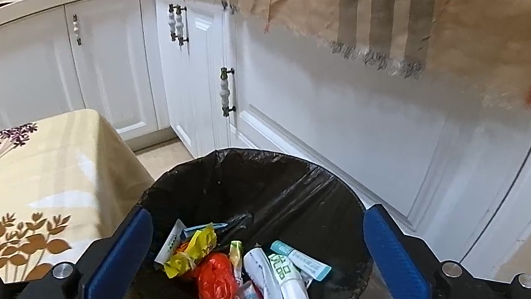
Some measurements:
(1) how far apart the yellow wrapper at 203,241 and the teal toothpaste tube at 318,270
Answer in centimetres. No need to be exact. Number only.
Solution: 15
